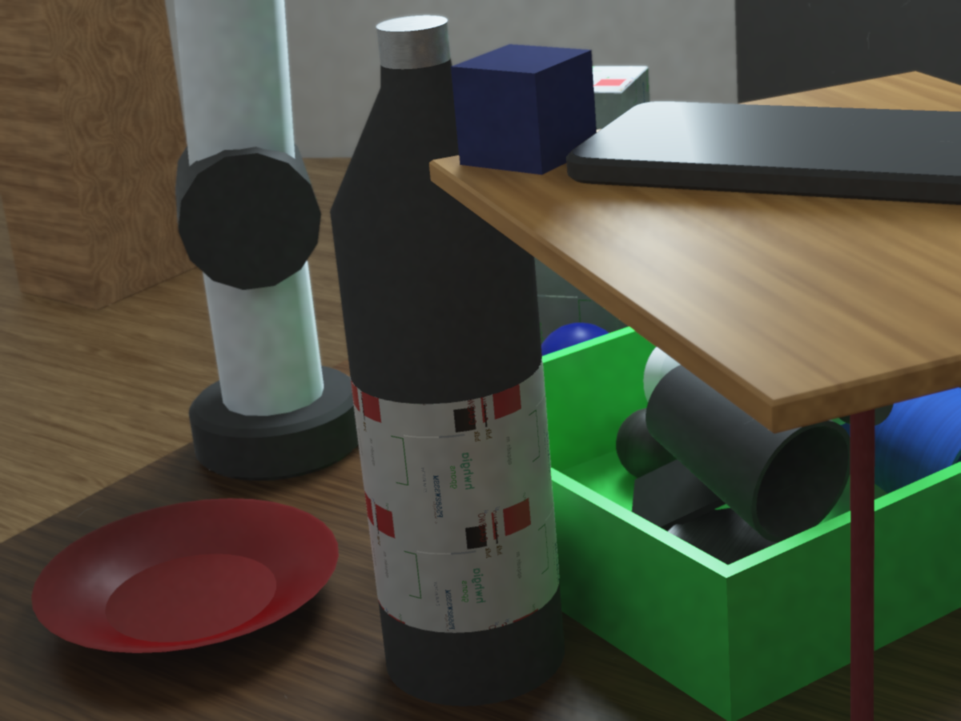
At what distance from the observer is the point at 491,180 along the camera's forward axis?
0.53 meters

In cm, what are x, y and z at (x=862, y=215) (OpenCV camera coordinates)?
(10.5, -4.0, 46.8)

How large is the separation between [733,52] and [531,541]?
315.5 centimetres

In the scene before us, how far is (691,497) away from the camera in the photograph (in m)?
0.87

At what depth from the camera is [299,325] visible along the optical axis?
1028 mm

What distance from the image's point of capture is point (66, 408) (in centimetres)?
284.0

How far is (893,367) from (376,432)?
16.04 inches

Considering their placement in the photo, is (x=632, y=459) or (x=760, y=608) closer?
(x=760, y=608)

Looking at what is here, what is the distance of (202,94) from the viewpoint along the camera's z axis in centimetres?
96.7

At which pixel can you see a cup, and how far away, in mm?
(746,455), 798 mm

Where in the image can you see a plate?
(185, 575)

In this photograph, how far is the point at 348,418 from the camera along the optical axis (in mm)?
1046

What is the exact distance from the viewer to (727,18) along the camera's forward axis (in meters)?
3.76

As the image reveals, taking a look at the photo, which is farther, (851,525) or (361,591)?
(361,591)

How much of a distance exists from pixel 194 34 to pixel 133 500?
28.0 cm

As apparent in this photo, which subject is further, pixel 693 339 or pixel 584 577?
pixel 584 577

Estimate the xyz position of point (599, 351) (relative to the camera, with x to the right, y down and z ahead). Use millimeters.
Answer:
(70, -5, 996)

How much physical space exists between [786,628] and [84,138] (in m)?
2.62

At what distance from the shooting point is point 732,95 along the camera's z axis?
3.83 m
